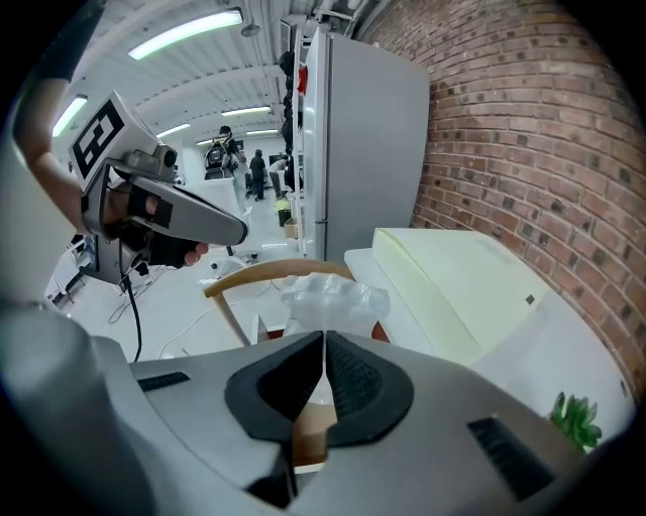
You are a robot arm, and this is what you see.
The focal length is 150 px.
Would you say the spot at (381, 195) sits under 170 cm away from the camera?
yes

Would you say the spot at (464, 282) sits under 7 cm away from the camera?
no

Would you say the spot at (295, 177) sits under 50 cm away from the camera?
no

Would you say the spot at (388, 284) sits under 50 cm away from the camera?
yes

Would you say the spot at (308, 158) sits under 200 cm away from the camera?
yes

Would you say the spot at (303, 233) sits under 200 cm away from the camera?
yes

